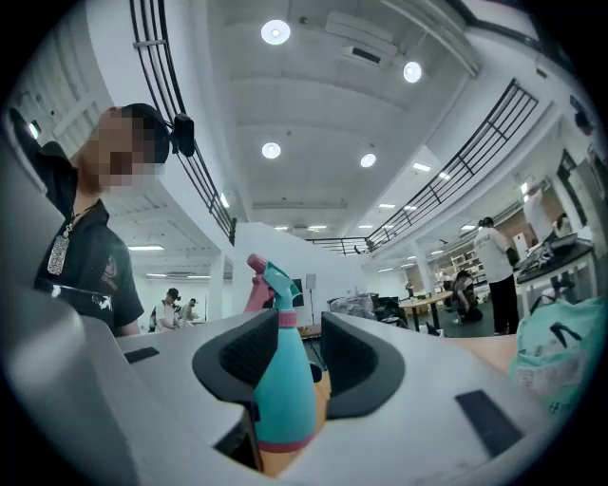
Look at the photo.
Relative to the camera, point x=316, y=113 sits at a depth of 271 centimetres.
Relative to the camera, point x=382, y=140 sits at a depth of 324 centimetres.
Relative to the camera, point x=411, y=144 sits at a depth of 313 centimetres.
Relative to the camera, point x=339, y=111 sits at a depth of 267 centimetres.
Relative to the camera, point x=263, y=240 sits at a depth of 375 centimetres.
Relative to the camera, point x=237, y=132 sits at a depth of 289 centimetres.
